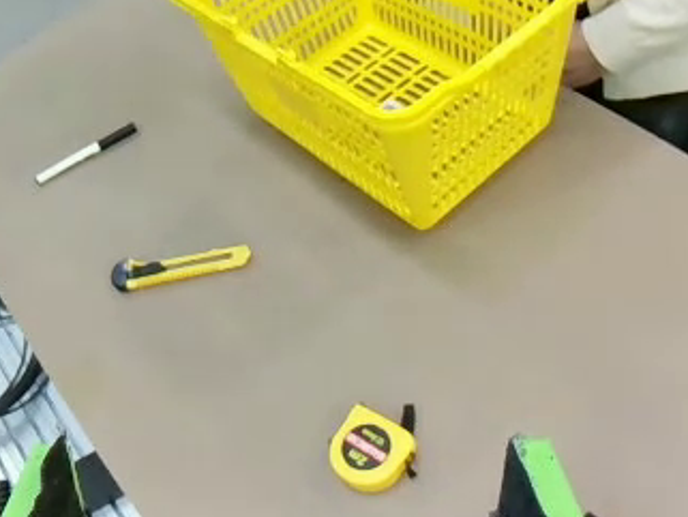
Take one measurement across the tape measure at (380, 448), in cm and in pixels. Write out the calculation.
Actual size ≈ 6.6 cm
Edge pixels: (331, 448), (416, 448)
Size in pixels = 416 - 331 = 85 px
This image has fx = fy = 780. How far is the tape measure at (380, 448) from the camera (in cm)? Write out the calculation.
Distance from the camera = focal length × actual size / size in pixels = 780 × 6.6 / 85 = 60.6 cm
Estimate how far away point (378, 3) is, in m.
0.885
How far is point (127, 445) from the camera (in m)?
0.655
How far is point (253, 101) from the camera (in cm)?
83.6
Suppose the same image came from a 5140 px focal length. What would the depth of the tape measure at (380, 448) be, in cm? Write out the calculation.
Distance from the camera = focal length × actual size / size in pixels = 5140 × 6.6 / 85 = 399.1 cm
